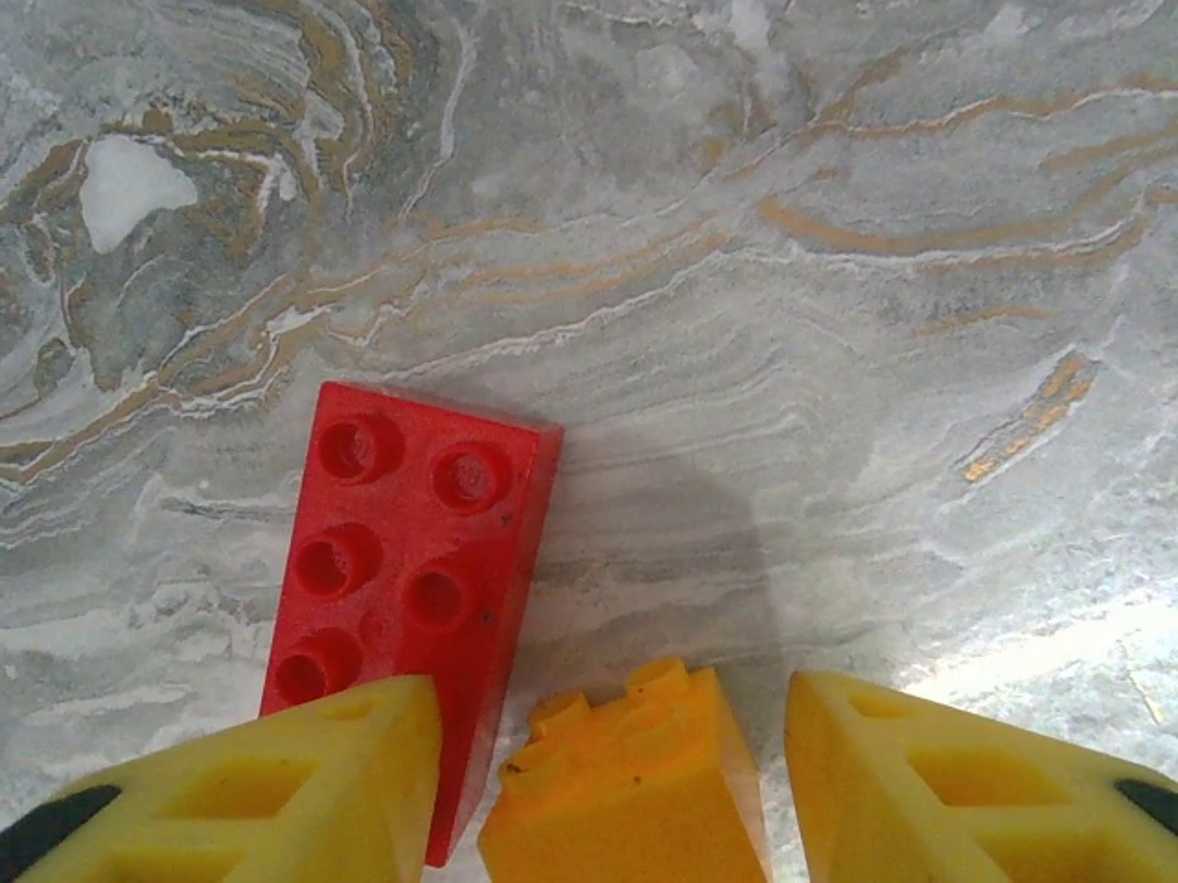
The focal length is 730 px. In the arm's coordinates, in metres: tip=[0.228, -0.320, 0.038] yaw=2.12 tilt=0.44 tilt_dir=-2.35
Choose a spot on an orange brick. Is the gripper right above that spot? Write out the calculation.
Orange brick: pixel (626, 782)
Where the gripper would land: (611, 702)
Offset right in the picture ≈ 0.003 m
Offset up in the picture ≈ -0.004 m
Picture right, in the arm's axes = (cos(yaw), sin(yaw)) = (cos(2.12), sin(2.12)) = (-0.522, 0.853)
Picture up, in the arm's axes = (-sin(yaw), cos(yaw)) = (-0.853, -0.522)
Move = offset right × picture right + offset up × picture up = 0.003 × (-0.522, 0.853) + (-0.004) × (-0.853, -0.522) = (0.002, 0.005) m
New position = tip + move = (0.228, -0.320) + (0.002, 0.005) = (0.230, -0.315) m
Length of the move = √(0.002² + 0.005²) = 0.005 m
Lined up (within 0.02 m)? 0.005 < 0.02, so yes
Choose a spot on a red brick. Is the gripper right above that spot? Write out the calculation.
Red brick: pixel (415, 571)
Where the gripper would land: (611, 702)
Offset right in the picture ≈ -0.026 m
Offset up in the picture ≈ 0.018 m
Picture right, in the arm's axes = (cos(yaw), sin(yaw)) = (cos(2.12), sin(2.12)) = (-0.522, 0.853)
Picture up, in the arm's axes = (-sin(yaw), cos(yaw)) = (-0.853, -0.522)
Move = offset right × picture right + offset up × picture up = -0.026 × (-0.522, 0.853) + 0.018 × (-0.853, -0.522) = (-0.002, -0.032) m
New position = tip + move = (0.228, -0.320) + (-0.002, -0.032) = (0.226, -0.352) m
Length of the move = √((-0.002)² + (-0.032)²) = 0.032 m
Lined up (within 0.02 m)? 0.032 ≥ 0.02, so no
